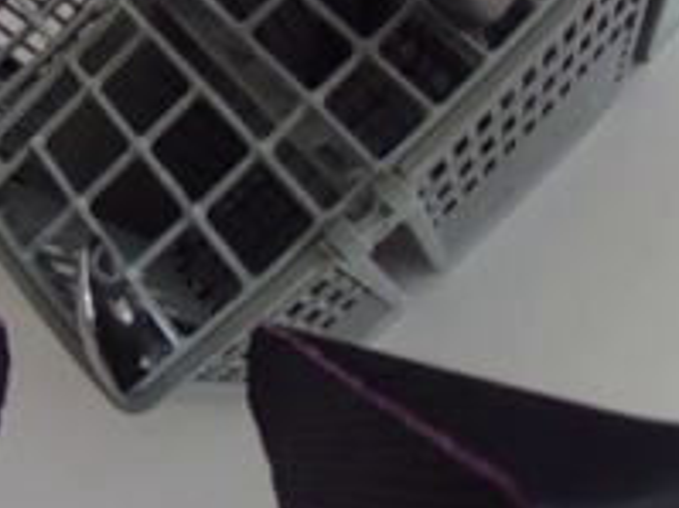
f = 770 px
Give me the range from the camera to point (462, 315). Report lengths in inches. 9.7 inches
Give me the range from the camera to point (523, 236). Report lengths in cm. 24.7 centimetres
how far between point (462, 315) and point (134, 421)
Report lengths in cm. 11.8 centimetres
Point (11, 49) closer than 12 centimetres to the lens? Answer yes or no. No
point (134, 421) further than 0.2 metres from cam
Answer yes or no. Yes
